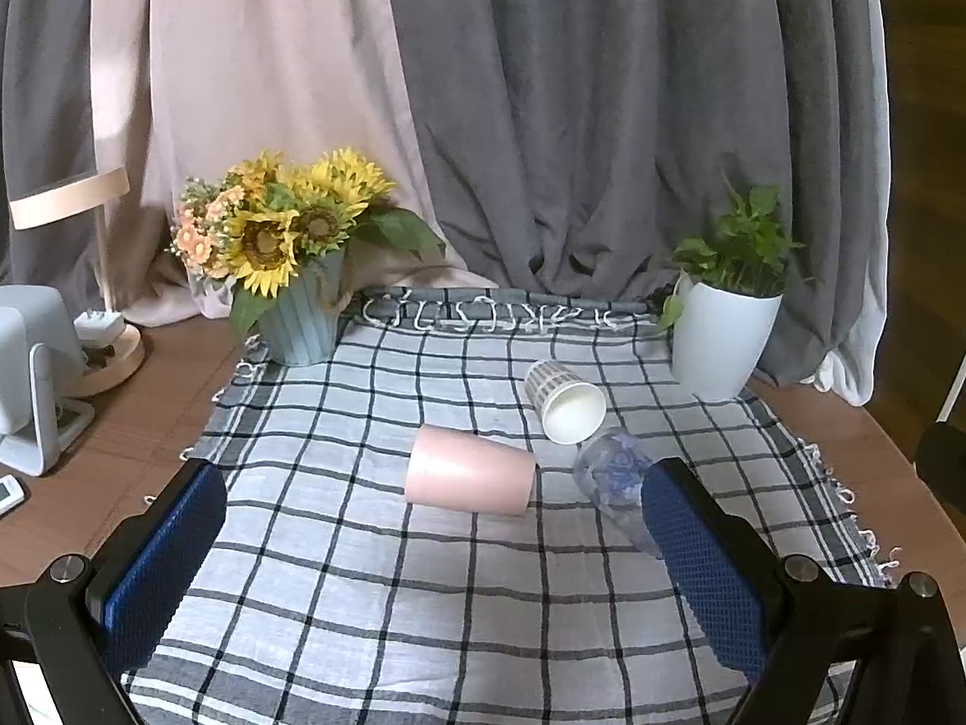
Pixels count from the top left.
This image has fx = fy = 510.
What depth does the camera see the checked cloth at?
31.5 centimetres

In this picture, how far from the camera is the white plant pot?
53.5 centimetres

Checking: how far is the pink cup at (455, 471) from the white plant pot at (719, 334)?
36.4 centimetres

